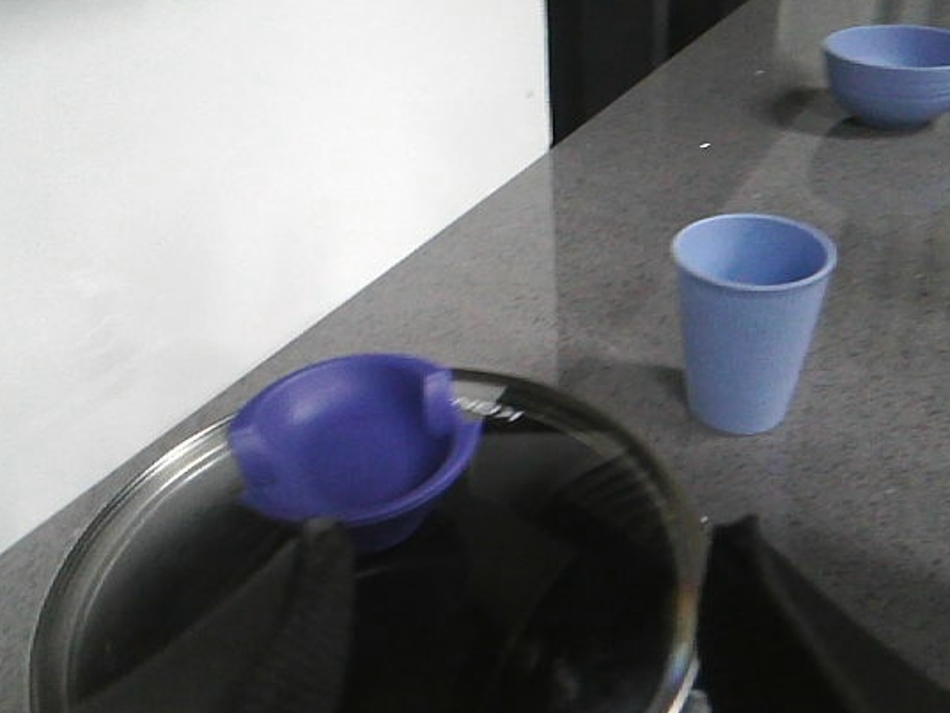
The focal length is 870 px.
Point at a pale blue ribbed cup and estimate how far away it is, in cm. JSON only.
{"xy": [748, 327], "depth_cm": 44.5}
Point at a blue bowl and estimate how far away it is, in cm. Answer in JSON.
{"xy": [897, 77], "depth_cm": 79.3}
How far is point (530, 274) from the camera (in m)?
0.657
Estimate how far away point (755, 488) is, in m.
0.462
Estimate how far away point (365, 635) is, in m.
0.204
